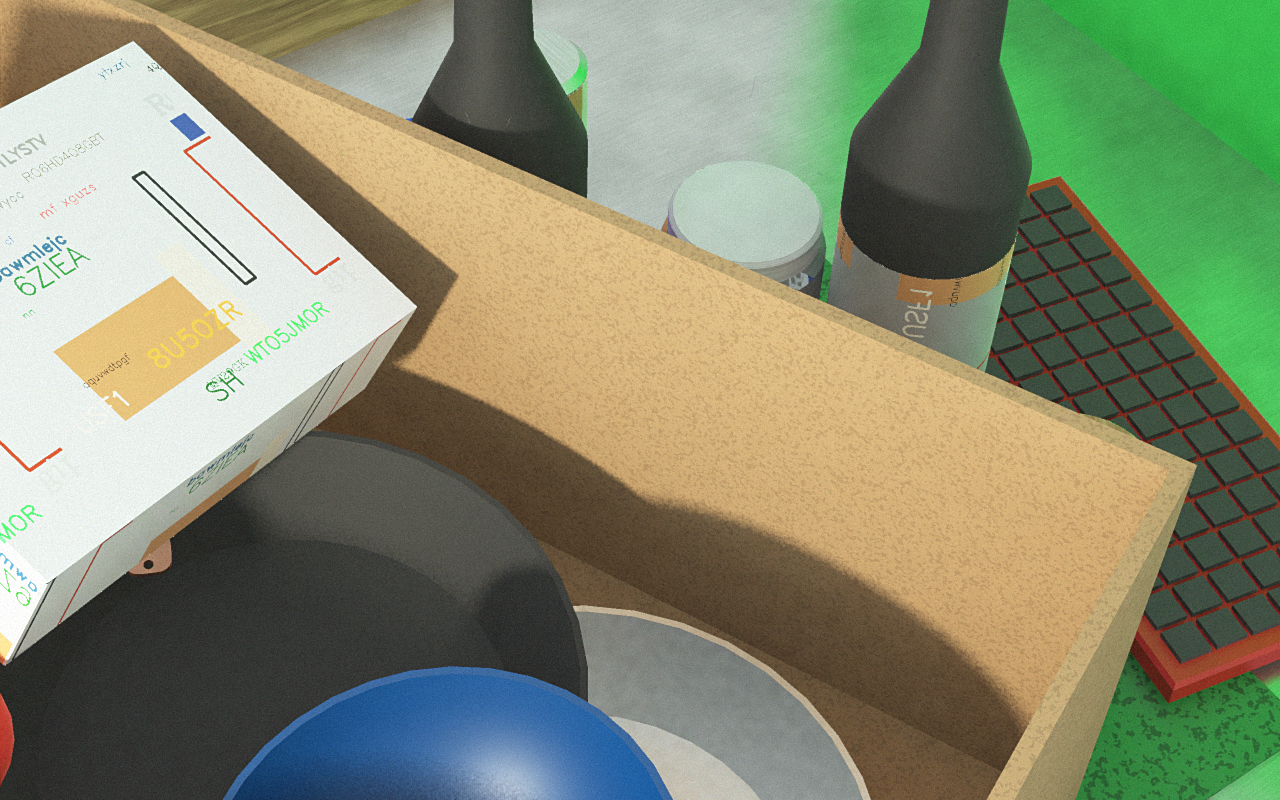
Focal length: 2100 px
Which of the spot at [940, 794] and the box @ [153, 328] is the camera farther from?

The spot at [940, 794].

the depth at the spot at [798, 483]?

83.2 cm.

Find the distance between the spot at [66, 67] and the camera.

Looks like 91.3 cm.

How much is the distance from the box @ [153, 328] to the spot at [275, 761]?

It comes to 16.4 cm.

Tell me the distance from the viewpoint to the spot at [463, 673].

The spot at [463, 673] sits about 73.6 cm away.

From where this photo was taken, how far away is the spot at [436, 647]?

85.0 cm, roughly.

Depth of the spot at [389, 752] from the viewer?

Approximately 74.6 cm.

Camera distance of the spot at [275, 761]?

Maybe 72.3 cm.

